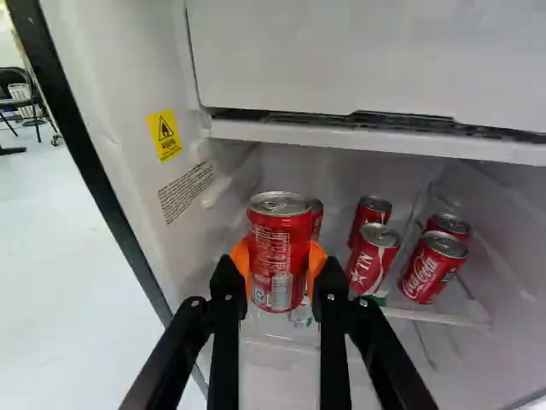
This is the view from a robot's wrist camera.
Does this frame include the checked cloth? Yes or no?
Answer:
no
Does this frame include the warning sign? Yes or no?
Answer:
yes
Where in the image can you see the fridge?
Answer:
(110, 103)
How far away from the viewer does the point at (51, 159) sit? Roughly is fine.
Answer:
about 175 cm
